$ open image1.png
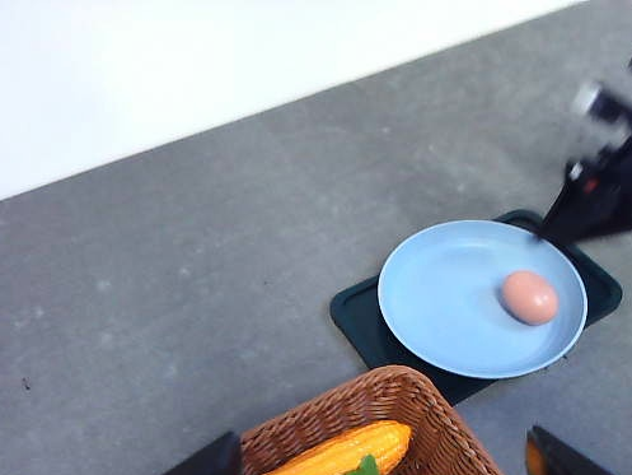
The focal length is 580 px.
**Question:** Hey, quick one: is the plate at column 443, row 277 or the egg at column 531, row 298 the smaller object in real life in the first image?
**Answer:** the egg

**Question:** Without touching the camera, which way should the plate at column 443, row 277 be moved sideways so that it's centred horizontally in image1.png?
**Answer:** left

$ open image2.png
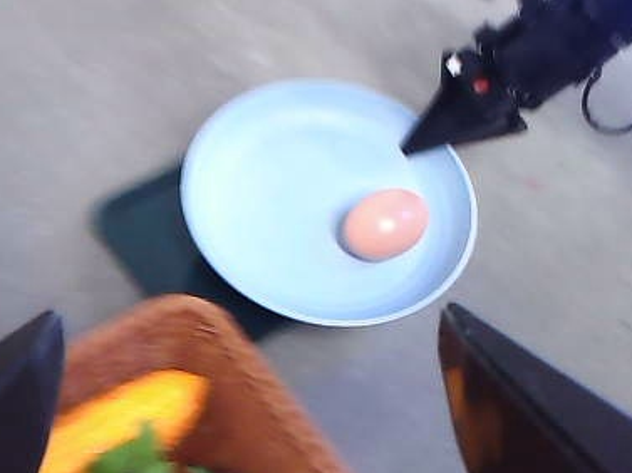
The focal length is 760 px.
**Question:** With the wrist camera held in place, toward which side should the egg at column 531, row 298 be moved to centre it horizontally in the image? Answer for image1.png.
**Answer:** left

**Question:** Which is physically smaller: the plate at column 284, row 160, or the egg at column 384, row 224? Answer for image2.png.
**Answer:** the egg

